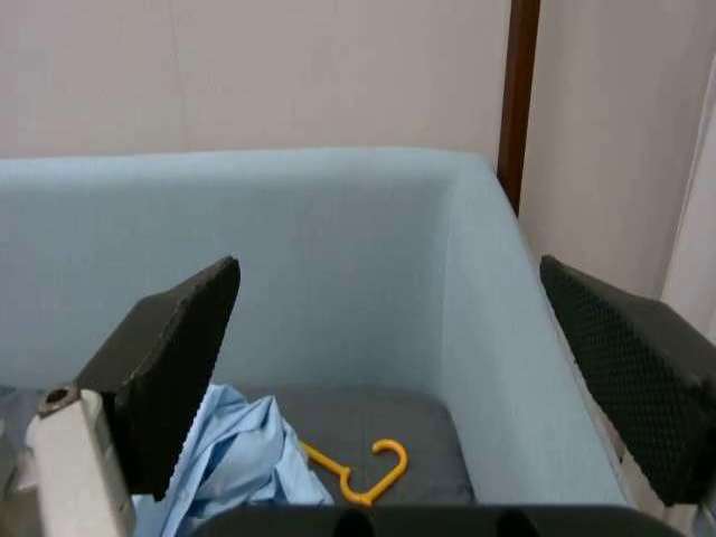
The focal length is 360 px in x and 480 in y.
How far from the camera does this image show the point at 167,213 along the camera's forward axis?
0.747 m

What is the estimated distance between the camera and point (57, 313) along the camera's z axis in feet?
2.641

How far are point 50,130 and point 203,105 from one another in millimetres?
375

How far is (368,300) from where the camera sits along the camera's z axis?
75.4 centimetres

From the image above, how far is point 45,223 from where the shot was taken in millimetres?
770

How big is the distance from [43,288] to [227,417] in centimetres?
62.9

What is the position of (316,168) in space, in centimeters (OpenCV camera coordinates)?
(-7.6, -15.6, 73.0)

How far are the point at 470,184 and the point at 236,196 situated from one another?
0.466 m

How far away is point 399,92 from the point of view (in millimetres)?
781

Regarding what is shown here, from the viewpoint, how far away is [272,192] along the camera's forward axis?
72.2cm

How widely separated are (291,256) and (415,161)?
0.952ft

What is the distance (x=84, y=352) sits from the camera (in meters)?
0.815

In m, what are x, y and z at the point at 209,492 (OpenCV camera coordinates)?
(-0.161, 0.186, 0.403)

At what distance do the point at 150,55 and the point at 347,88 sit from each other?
0.434 metres

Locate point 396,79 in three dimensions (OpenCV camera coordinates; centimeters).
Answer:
(9.2, -30.8, 77.5)

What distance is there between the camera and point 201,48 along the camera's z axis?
0.776m

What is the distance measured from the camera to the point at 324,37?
75.9 cm

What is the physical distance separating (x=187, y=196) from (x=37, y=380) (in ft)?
1.688
